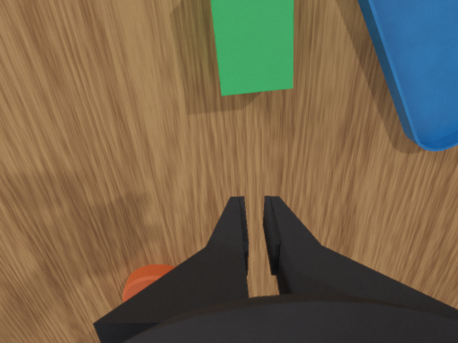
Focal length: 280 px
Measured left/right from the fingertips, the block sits 7 millimetres to the right.
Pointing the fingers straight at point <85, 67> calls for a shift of 124 millimetres to the left and 30 millimetres up.
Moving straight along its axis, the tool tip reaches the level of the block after 100 millimetres.
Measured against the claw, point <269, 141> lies right.
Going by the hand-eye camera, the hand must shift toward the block up.
